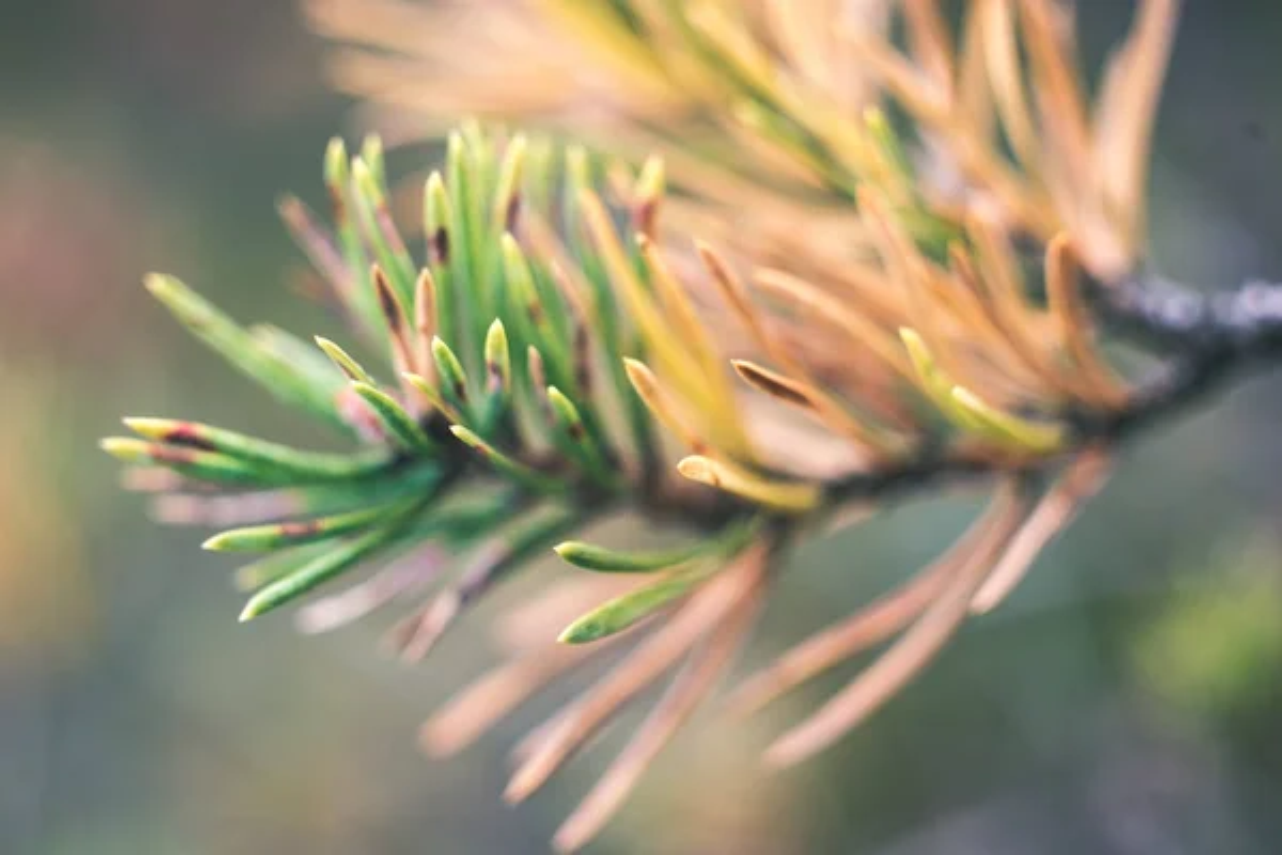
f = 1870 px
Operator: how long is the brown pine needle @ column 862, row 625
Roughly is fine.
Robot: 3 cm
